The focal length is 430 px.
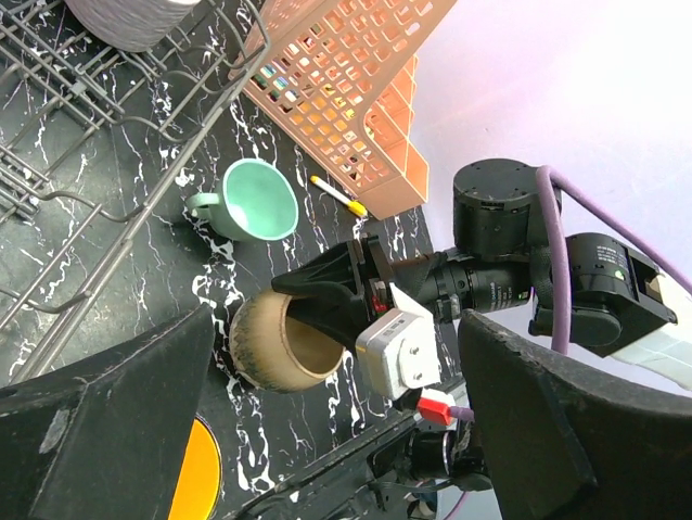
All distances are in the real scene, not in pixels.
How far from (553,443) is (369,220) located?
60.5 centimetres

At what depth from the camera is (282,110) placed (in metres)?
0.549

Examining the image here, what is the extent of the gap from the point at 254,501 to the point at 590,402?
39.6 centimetres

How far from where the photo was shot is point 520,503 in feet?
0.320

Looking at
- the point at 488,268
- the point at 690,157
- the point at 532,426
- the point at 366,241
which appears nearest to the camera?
the point at 532,426

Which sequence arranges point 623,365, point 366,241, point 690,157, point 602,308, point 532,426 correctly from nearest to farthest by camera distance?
point 532,426 → point 602,308 → point 366,241 → point 690,157 → point 623,365

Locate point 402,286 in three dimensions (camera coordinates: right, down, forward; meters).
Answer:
(0.043, 0.020, 0.320)

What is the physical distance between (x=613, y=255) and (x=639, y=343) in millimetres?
65

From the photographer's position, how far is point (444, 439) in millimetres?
548

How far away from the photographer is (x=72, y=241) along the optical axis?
282 millimetres

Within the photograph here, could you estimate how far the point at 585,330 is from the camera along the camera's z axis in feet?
0.955

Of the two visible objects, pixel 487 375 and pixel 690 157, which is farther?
pixel 690 157

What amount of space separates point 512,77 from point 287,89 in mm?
477

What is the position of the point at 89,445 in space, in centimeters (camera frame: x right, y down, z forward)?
(-4.7, 3.4, 7.6)

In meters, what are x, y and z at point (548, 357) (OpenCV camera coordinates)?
(0.047, 0.023, 0.099)

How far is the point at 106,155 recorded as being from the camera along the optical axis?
36.8cm

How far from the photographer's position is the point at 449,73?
0.858m

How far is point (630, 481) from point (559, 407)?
1.9cm

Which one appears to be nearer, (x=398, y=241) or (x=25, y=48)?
(x=25, y=48)

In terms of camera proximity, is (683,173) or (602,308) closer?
(602,308)

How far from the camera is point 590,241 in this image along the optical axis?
0.318 m

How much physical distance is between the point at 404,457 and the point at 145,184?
1.494 ft

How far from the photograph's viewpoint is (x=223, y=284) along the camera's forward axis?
42.8cm
